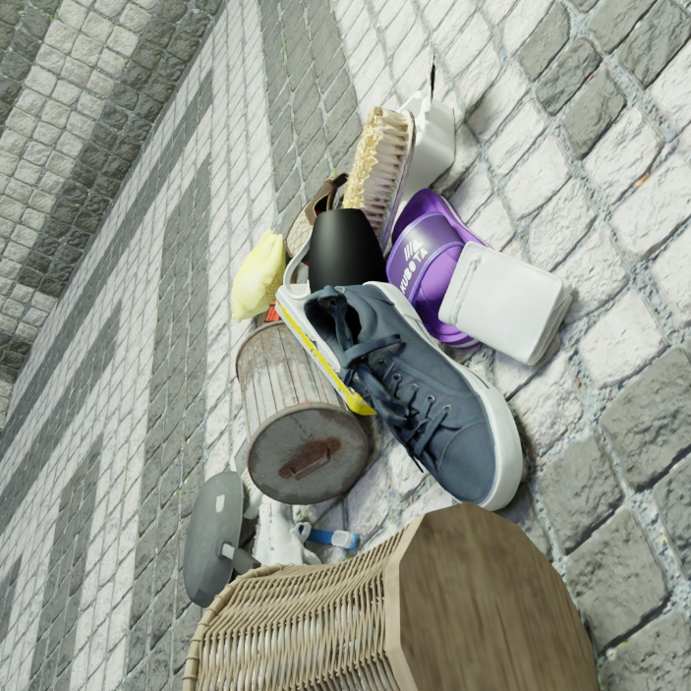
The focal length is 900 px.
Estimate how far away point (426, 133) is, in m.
1.035
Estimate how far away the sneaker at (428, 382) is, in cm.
81.2
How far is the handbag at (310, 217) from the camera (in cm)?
126.1
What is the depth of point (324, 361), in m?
0.986
